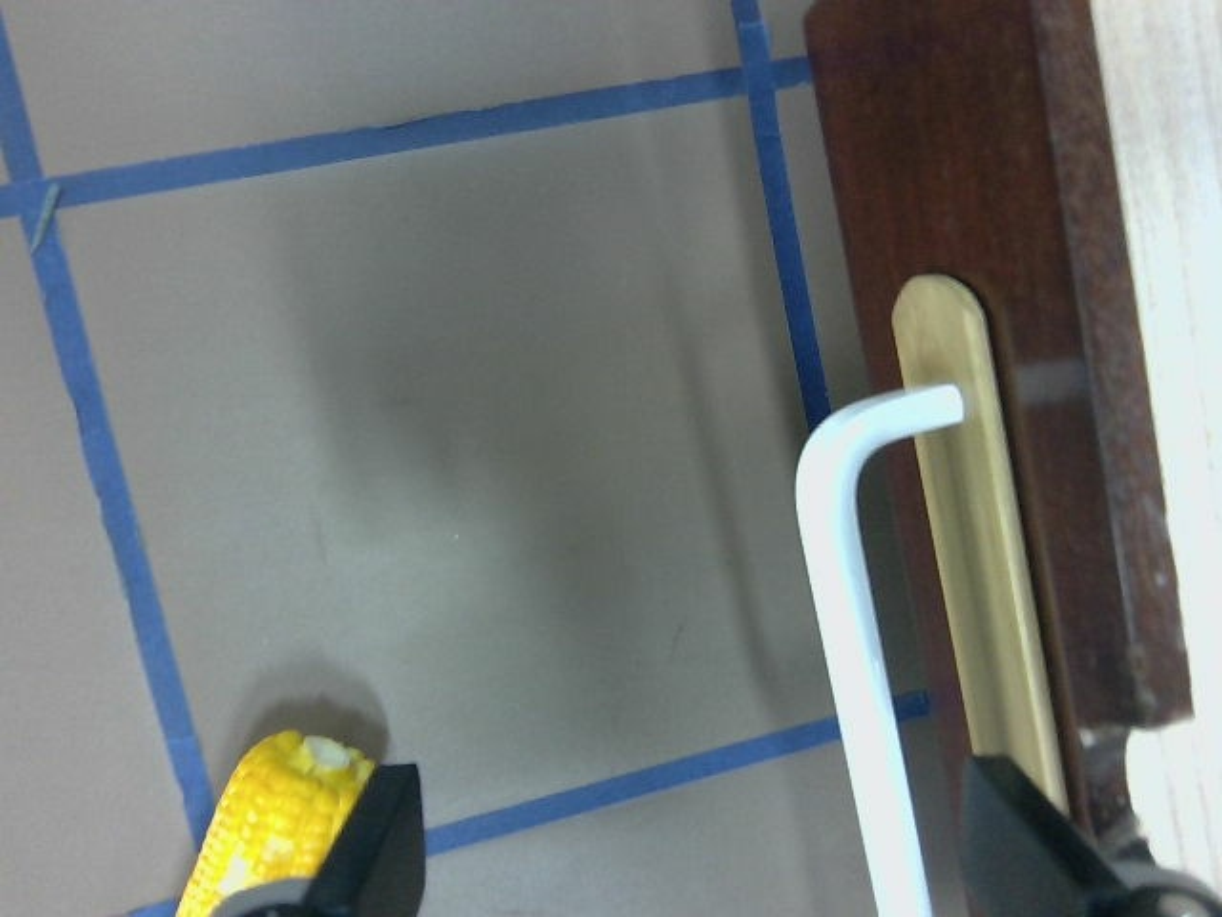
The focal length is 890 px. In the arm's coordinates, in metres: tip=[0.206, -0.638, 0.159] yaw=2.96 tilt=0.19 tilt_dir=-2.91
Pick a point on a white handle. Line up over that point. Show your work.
White handle: at (881, 421)
Spot straight below the gripper: (579, 610)
Gap right in the image ~ 0.039 m
Gap up in the image ~ 0.064 m
Image right, in the arm's axes = (cos(yaw), sin(yaw)) = (cos(2.96), sin(2.96)) = (-0.984, 0.181)
Image up, in the arm's axes = (-sin(yaw), cos(yaw)) = (-0.181, -0.984)
Move = gap right * image right + gap up * image up = 0.039 * (-0.984, 0.181) + 0.064 * (-0.181, -0.984) = (-0.050, -0.056) m
Goal = tip + move = (0.206, -0.638) + (-0.050, -0.056) = (0.156, -0.694) m
Length of the move = sqrt((-0.050)**2 + (-0.056)**2) = 0.075 m
Lined up before the move (within 0.02 m)? 0.075 >= 0.02, so no
